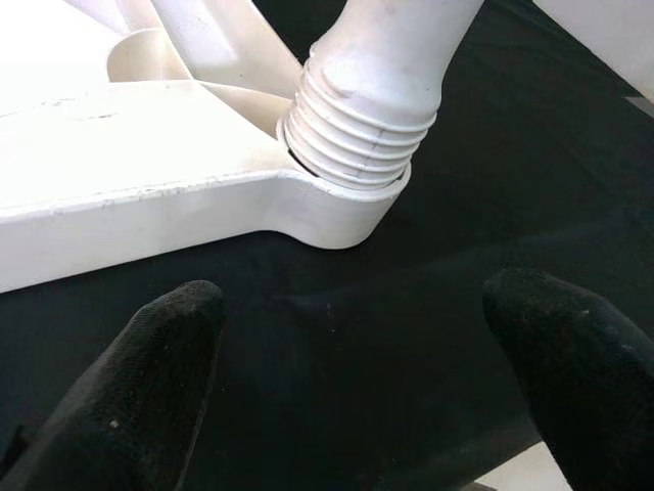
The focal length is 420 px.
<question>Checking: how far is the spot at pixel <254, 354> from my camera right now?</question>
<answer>0.170 meters</answer>
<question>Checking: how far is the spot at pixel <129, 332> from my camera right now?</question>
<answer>0.072 meters</answer>
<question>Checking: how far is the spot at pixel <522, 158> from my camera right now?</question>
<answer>0.318 meters</answer>
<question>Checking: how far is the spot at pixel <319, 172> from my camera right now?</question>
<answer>0.176 meters</answer>
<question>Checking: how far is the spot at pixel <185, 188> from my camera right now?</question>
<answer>0.152 meters</answer>
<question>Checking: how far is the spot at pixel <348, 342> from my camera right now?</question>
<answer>0.186 meters</answer>
